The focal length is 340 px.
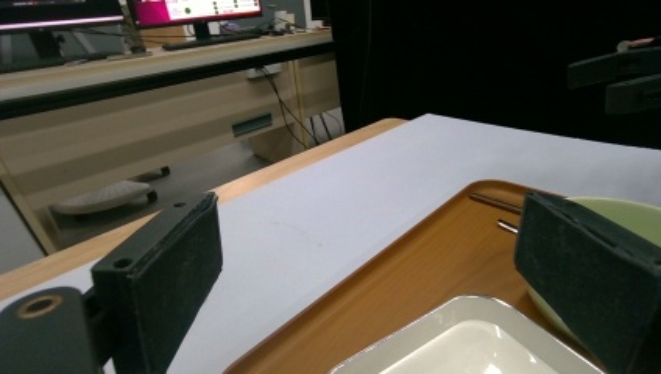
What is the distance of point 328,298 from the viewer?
0.270 metres

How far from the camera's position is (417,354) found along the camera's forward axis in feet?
0.741

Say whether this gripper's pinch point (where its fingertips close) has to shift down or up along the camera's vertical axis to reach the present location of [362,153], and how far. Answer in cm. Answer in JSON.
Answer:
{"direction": "up", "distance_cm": 6.2}

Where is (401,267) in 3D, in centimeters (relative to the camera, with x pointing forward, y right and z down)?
(30.5, 6.3, 7.2)

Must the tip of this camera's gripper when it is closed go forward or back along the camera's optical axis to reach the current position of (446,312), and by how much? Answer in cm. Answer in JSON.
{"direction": "forward", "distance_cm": 12.7}

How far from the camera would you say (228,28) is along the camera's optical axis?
178.0 cm

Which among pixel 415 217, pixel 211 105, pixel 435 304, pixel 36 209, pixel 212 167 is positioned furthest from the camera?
pixel 212 167

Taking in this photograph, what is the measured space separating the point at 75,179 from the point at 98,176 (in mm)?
69

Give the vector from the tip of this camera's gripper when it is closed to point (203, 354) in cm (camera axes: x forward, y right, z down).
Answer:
(13.3, -10.3, 11.5)

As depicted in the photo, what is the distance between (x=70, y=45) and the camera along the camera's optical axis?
1.573 metres

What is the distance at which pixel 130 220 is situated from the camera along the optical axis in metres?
1.615

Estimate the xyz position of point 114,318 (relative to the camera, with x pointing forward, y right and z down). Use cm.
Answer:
(6.0, -3.9, 2.4)

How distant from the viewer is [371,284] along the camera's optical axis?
0.948 ft

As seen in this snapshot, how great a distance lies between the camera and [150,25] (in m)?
1.441

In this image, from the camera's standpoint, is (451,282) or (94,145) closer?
(451,282)

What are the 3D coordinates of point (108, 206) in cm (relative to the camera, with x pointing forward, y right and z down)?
(161.8, -107.3, 9.3)

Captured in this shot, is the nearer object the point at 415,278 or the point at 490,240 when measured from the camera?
the point at 415,278

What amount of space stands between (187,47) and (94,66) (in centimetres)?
38.9

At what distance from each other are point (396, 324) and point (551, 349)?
0.320 ft

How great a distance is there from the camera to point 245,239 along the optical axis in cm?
37.2

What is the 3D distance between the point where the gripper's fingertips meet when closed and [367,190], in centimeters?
32.8

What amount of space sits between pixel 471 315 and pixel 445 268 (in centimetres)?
5.8

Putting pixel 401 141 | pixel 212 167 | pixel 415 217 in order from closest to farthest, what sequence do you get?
pixel 415 217, pixel 401 141, pixel 212 167

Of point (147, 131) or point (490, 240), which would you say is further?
point (147, 131)

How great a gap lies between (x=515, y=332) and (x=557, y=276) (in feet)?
0.586

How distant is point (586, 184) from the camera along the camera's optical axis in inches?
15.80

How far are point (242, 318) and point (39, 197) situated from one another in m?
1.227
